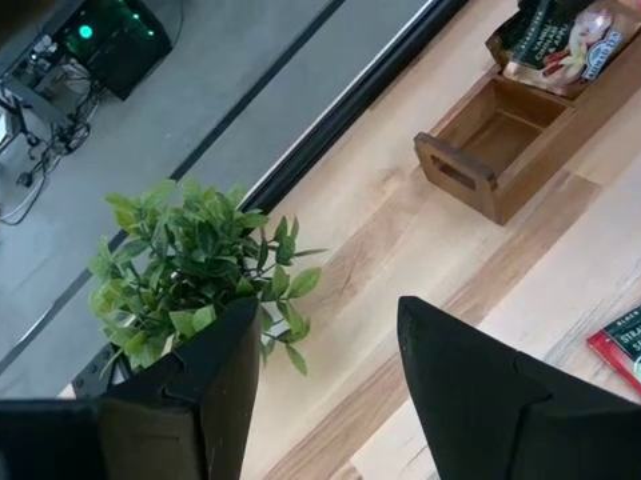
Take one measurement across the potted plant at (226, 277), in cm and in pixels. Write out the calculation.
True size ≈ 15.5 cm
Endpoints: (95, 277), (318, 277)
Size in pixels = 318 − 95 = 223 px
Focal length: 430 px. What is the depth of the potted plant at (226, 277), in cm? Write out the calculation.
Depth = focal length × true size / size in pixels = 430 × 15.5 / 223 = 29.9 cm
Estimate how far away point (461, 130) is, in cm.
35.0
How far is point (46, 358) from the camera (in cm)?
194.7
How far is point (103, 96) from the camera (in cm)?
275.8
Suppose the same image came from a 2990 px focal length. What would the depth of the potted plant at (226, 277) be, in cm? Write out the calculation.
Depth = focal length × true size / size in pixels = 2990 × 15.5 / 223 = 207.8 cm
